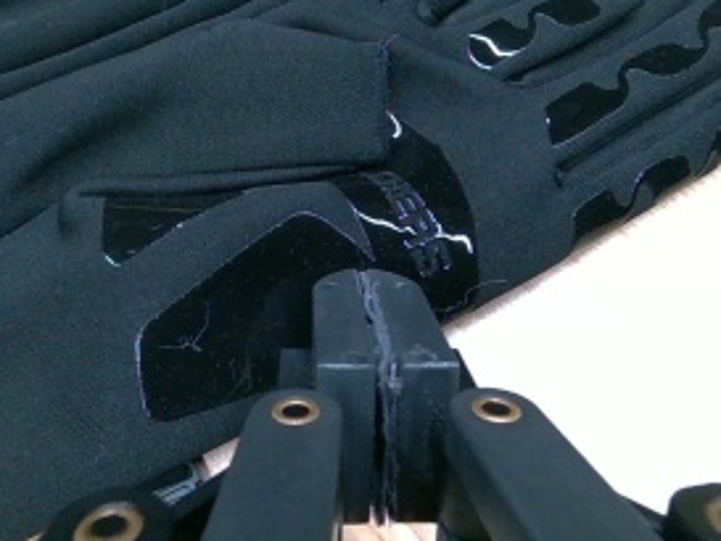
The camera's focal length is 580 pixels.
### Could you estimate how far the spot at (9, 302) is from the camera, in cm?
10.7

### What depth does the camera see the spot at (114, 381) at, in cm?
10.2

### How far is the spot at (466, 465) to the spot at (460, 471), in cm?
0.2

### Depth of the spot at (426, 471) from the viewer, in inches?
3.0

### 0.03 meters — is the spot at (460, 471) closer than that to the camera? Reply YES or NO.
NO

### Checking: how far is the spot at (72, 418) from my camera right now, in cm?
9.9

